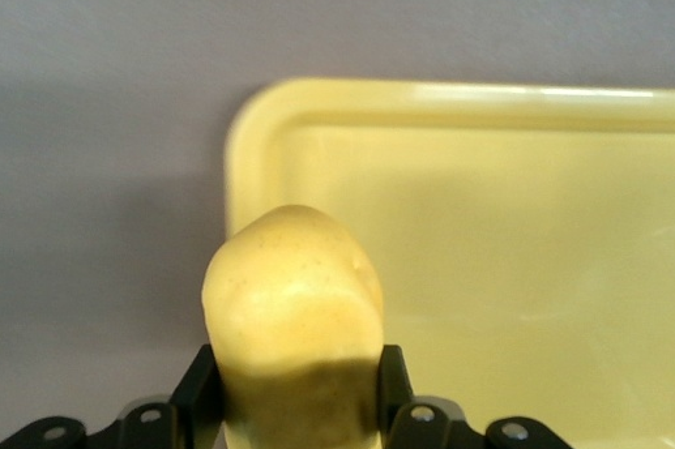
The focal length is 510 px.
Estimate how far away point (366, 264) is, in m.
0.148
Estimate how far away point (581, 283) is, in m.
0.290
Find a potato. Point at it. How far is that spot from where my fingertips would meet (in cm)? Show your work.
Where the fingertips would meet: pixel (301, 393), depth ≈ 16.4 cm
Potato: pixel (293, 302), depth ≈ 12.8 cm
Ahead = object depth − fingertip depth = 12.8 − 16.4 = -3.6 cm
Right of the fingertips ≈ 0.0 cm
Down from the fingertips ≈ -3.7 cm
Total distance = √(ahead² + right² + down²) = √((-3.6)² + 0.0² + (-3.7)²) = 5.2 cm
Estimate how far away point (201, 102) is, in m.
0.250
